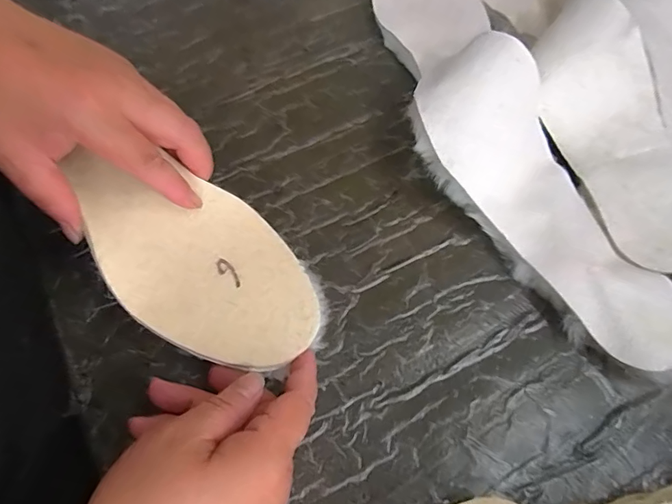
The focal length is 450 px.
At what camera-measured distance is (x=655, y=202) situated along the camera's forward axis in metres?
0.296

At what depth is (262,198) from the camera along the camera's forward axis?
340mm

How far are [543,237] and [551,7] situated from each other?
0.248 metres

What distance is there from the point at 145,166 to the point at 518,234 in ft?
0.766

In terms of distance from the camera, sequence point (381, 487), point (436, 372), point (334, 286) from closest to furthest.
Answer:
point (381, 487) < point (436, 372) < point (334, 286)

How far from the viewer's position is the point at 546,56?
321mm

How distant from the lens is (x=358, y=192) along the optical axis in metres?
0.337

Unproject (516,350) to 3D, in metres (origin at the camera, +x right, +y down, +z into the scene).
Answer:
(0.111, 0.061, 0.273)

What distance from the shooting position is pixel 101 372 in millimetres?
276

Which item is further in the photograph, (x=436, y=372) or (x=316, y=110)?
(x=316, y=110)

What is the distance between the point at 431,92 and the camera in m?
0.309

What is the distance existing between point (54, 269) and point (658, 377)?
379 mm

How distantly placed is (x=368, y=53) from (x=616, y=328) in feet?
1.002

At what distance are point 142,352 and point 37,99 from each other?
150 millimetres

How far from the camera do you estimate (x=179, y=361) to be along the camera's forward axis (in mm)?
279

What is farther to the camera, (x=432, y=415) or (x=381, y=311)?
(x=381, y=311)

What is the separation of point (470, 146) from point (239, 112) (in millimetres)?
197

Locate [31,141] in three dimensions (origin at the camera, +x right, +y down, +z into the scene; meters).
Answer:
(-0.158, -0.058, 0.241)

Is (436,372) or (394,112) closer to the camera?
(436,372)

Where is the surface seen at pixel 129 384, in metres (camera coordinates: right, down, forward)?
(-0.121, 0.078, 0.272)

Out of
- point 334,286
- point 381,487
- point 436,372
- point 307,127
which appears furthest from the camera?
point 307,127

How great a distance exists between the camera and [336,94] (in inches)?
15.27

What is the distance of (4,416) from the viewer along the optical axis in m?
0.207
